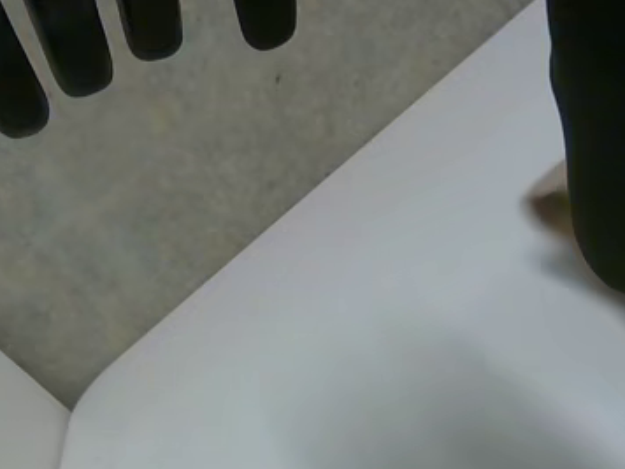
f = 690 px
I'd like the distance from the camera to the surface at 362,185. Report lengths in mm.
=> 575 mm.
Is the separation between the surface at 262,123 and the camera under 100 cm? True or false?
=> True.
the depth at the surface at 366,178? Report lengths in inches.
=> 22.9 in.
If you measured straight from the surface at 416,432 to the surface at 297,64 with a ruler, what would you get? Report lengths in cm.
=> 39.4 cm.
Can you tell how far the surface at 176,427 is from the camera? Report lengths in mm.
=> 465 mm.
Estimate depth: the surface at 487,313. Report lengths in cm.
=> 34.1 cm.
